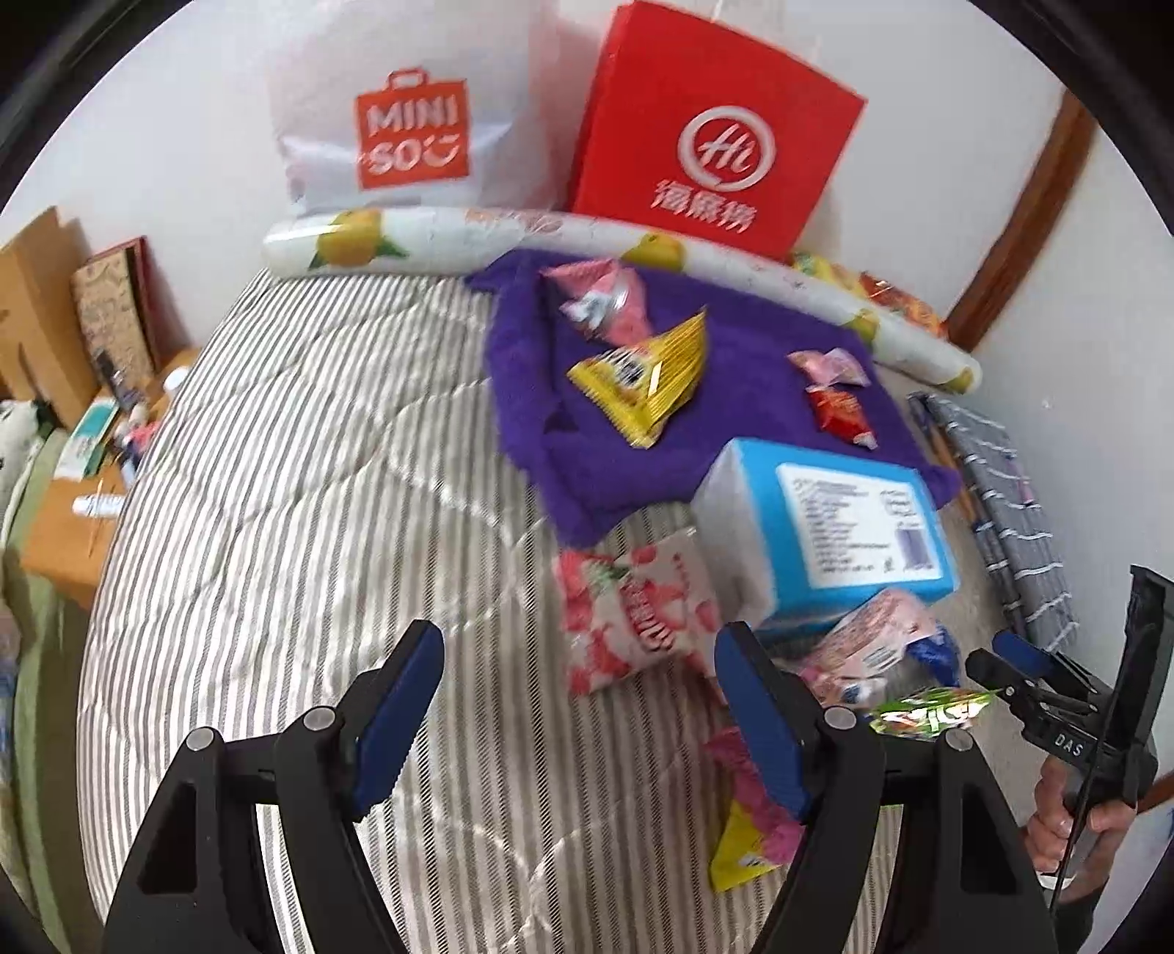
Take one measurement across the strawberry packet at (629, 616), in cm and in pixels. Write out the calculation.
Physical size ≈ 7.0 cm
Opposite edges: (564, 626), (717, 605)
Apparent size = √((717 - 564)² + (626 - 605)²) = 154 px
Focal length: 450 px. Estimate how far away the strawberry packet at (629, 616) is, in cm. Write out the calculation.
Depth = focal length · physical size / apparent size = 450 · 7.0 / 154 = 20.5 cm
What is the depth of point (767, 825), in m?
0.15
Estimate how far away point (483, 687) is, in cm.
18.0
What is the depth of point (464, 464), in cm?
23.8
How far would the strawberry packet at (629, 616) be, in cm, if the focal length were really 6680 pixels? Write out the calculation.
Depth = focal length · physical size / apparent size = 6680 · 7.0 / 154 = 303.6 cm
